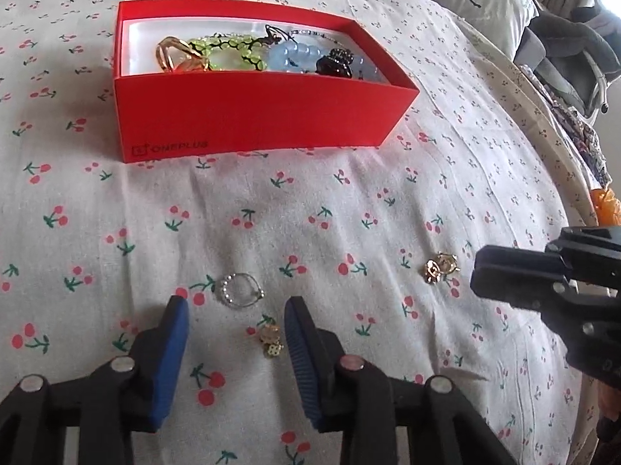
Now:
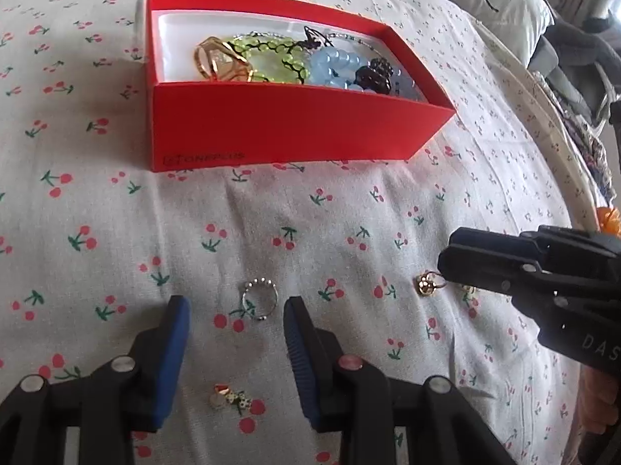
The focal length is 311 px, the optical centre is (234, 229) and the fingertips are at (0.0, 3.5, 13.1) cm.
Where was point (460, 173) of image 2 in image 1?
[435, 157]
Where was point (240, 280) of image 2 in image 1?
[200, 256]
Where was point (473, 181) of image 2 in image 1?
[450, 164]
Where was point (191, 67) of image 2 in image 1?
[155, 65]
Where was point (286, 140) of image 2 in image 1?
[248, 129]
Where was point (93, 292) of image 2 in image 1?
[62, 263]
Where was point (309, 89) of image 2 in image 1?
[261, 75]
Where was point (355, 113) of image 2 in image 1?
[312, 97]
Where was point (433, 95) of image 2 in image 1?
[396, 78]
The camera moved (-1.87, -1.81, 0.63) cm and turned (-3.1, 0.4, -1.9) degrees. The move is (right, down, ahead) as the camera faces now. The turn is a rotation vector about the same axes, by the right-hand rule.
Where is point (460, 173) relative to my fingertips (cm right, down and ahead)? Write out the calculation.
Same point in image 1: (435, 157)
Lens distortion: large, but it mostly cancels out here
With the camera's turn undone = (435, 157) rotated by (3.1, -0.4, 1.9) degrees = (437, 146)
Parallax in y = 146 - 173 = -27 px
Pixels from centre = 146 - 229 = -83 px
Depth = (focal length * move down - pixels from centre * move ahead) / parallax = (311 * (-1.81) - (-83) * 0.63) / (-27) = (-562.91 - (-52.29)) / (-27) = -510.62 / (-27) = 18.9 cm
Right of the camera: about 17.4 cm
Down from the camera: about -4.3 cm
From the fingertips = (right, down, depth) - fingertips = (17.4, -4.3, 18.9) - (0.0, 3.5, 13.1) = (17.4, -7.8, 5.8) cm
Between the fingers? no
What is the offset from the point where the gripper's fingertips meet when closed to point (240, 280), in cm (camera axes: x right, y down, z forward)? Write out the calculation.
Same point in image 1: (200, 256)
Lens distortion: small
With the camera's turn undone = (200, 256) rotated by (3.1, -0.4, 1.9) degrees = (197, 238)
Parallax in x = 197 - 240 = -43 px
Pixels from centre = 197 - 234 = -37 px
Depth = (focal length * move right - pixels from centre * move ahead) / parallax = (311 * (-1.87) - (-37) * 0.63) / (-43) = (-581.57 - (-23.31)) / (-43) = -558.26 / (-43) = 13.0 cm
Right of the camera = (x - centre x) * depth / focal length = (240 - 234) * 13.0 / 311 = 0.3 cm
Down from the camera = (y - centre y) * depth / focal length = (280 - 229) * 13.0 / 311 = 2.1 cm
From the fingertips = (right, down, depth) - fingertips = (0.3, 2.1, 13.0) - (0.0, 3.5, 13.1) = (0.3, -1.4, -0.1) cm
Between the fingers? maybe
